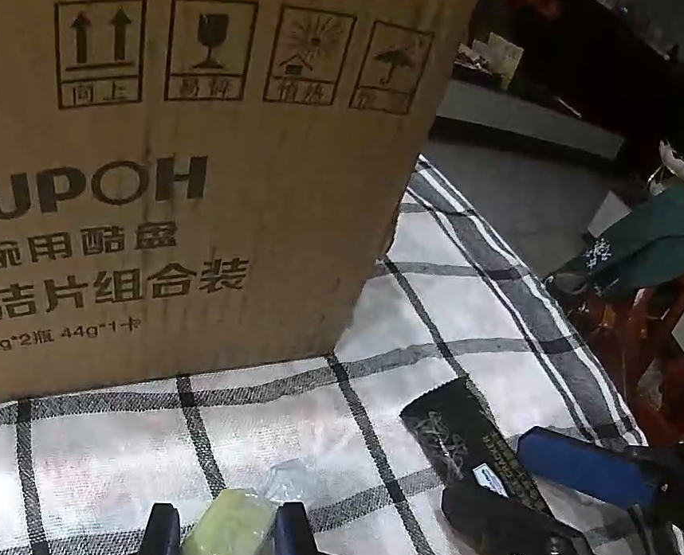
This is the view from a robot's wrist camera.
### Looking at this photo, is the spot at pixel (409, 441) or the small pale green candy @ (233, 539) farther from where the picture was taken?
The spot at pixel (409, 441) is further.

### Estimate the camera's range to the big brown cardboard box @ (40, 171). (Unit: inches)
The big brown cardboard box @ (40, 171) sits about 3.5 inches away.

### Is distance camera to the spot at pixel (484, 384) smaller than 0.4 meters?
Yes.

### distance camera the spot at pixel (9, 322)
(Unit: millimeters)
It's 114 millimeters away.

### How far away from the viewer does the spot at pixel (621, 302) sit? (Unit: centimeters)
The depth is 38.8 centimeters.

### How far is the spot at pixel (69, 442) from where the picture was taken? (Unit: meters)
Somewhere near 0.137 meters.

